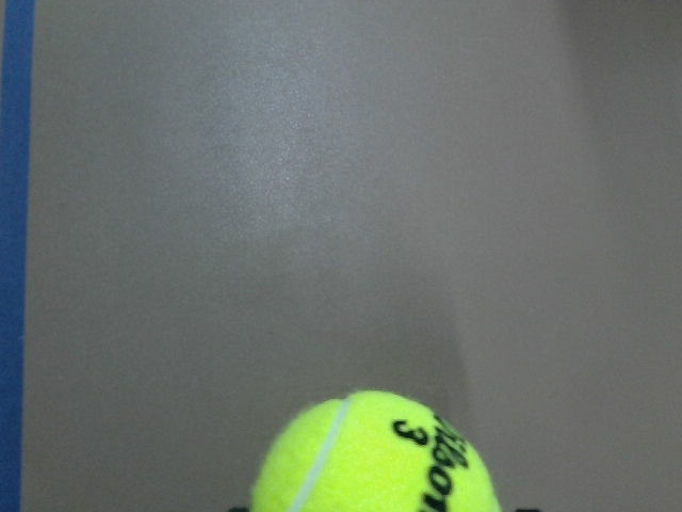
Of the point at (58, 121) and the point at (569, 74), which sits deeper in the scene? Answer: the point at (569, 74)
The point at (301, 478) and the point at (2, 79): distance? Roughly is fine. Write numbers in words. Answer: eighteen centimetres
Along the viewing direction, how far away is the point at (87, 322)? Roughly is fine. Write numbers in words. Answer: seventeen centimetres
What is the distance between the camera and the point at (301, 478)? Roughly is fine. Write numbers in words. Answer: twelve centimetres
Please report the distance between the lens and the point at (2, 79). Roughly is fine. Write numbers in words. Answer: eighteen centimetres
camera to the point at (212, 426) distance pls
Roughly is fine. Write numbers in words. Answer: seventeen centimetres
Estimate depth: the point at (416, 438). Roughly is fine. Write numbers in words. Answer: thirteen centimetres
